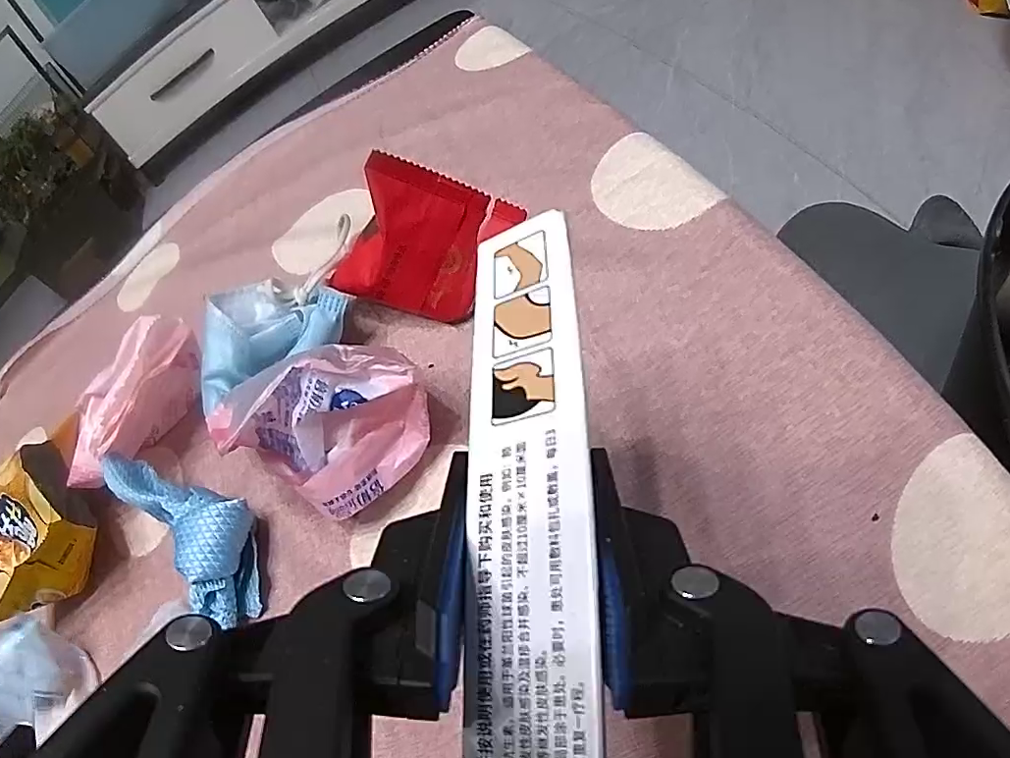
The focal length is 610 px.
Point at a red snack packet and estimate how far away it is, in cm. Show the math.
Pixel: (414, 261)
Edge pixels: (402, 309), (450, 178)
Size in pixels = √((450 − 402)² + (309 − 178)²) = 140 px
True size ≈ 5.9 cm
Depth = focal length × true size / size in pixels = 610 × 5.9 / 140 = 25.7 cm
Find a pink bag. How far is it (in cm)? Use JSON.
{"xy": [338, 416], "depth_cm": 19.9}
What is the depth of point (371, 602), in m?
0.074
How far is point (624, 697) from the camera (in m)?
0.066
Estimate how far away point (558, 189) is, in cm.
29.0
